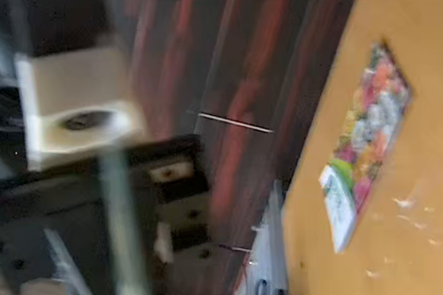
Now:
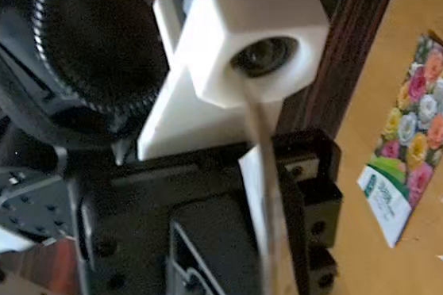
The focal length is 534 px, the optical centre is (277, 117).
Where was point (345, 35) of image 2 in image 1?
[325, 20]
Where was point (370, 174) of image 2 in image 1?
[329, 174]
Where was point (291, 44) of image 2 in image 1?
moved
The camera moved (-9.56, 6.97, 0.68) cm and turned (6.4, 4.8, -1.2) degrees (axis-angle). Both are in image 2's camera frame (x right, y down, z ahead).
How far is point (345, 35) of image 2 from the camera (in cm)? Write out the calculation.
Same point in image 1: (325, 20)
Lens distortion: small, but non-square pixels can throw off triangulation
Depth by eye: about 76.5 cm
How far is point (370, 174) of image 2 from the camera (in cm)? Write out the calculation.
Same point in image 1: (329, 174)
Lens distortion: small
Without the rotation = (329, 174) rotated by (-6.4, -4.8, 1.2) degrees = (283, 236)
Disparity in x = 283 - 370 = -87 px
Pixels from centre = 283 - 277 = 6 px
Depth = (focal length * move right - pixels from centre * move ahead) / disparity = (534 * (-9.56) - 6 * 0.68) / (-87) = (-5105.04 - 4.08) / (-87) = -5109.12 / (-87) = 58.7 cm
